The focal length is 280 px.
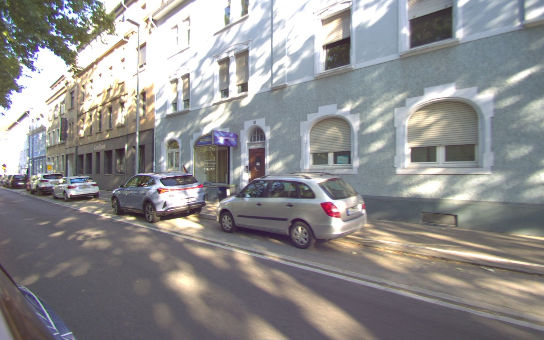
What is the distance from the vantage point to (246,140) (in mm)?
12921

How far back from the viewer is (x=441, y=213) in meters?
7.68

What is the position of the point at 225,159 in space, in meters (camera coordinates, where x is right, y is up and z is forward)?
(-2.24, 0.50, 14.98)

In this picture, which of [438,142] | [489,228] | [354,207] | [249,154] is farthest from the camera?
[249,154]

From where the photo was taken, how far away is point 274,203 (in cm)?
635

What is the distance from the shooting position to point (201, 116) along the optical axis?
15038 mm

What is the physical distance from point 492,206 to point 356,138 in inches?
159

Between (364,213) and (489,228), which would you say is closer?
(364,213)

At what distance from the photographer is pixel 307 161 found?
10704 mm

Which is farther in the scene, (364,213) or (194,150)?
(194,150)

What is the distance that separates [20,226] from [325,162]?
9.92 meters

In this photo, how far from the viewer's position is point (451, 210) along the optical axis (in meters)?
7.48

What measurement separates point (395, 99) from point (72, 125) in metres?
34.1

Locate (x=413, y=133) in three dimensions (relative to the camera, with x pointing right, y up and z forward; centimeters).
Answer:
(433, 102, 840)

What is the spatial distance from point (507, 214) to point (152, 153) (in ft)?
58.4

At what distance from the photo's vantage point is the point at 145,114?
62.9ft

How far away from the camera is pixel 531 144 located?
6555mm

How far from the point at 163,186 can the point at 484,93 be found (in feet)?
30.5

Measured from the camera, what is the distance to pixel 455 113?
25.4ft

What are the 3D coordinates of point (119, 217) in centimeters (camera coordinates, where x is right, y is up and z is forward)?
(-549, -175, 1045)

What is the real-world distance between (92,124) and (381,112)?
27.1 m

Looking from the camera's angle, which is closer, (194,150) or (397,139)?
(397,139)

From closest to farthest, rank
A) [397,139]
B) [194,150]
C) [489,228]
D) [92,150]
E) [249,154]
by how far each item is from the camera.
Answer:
[489,228] → [397,139] → [249,154] → [194,150] → [92,150]
